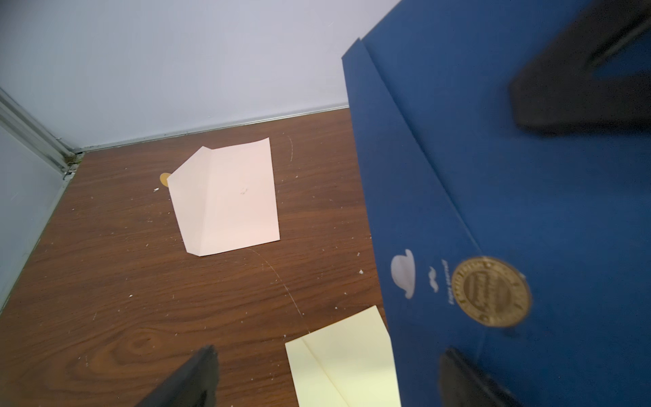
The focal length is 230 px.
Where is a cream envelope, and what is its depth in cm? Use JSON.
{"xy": [342, 366], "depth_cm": 23.7}
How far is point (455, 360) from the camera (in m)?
0.082
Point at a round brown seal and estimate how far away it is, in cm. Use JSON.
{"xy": [489, 276], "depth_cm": 7.5}
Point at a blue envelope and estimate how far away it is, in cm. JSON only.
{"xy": [475, 188], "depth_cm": 7.6}
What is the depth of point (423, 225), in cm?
9.0
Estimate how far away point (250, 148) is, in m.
0.438
